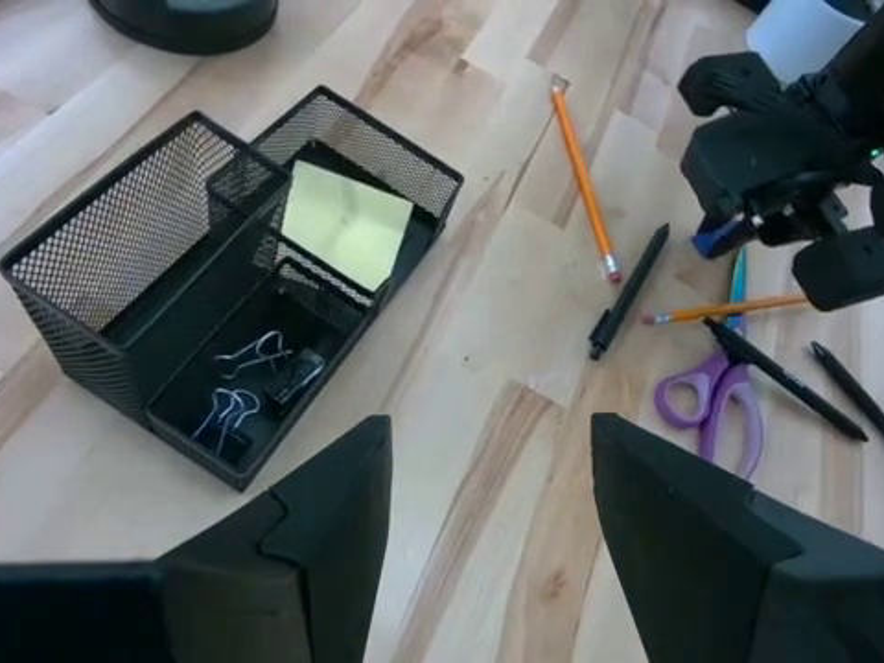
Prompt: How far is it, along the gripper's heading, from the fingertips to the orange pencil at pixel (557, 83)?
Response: Approx. 37.3 cm.

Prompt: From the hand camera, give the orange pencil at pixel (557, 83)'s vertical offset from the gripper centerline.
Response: I'd say 8.1 cm up.

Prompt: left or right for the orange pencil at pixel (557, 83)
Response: I'm going with right.

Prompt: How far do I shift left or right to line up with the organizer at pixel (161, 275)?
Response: About 15.5 cm to the left.

